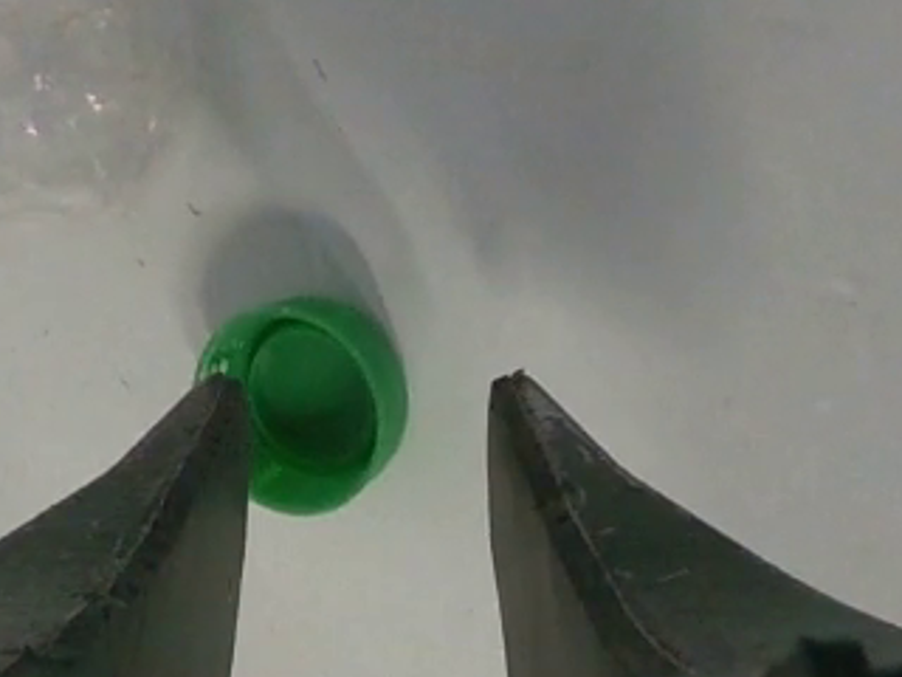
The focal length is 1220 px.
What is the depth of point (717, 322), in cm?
15.6
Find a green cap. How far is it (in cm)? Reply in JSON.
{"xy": [308, 404], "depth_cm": 18.1}
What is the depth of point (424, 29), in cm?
16.5
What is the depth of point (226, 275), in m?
0.187
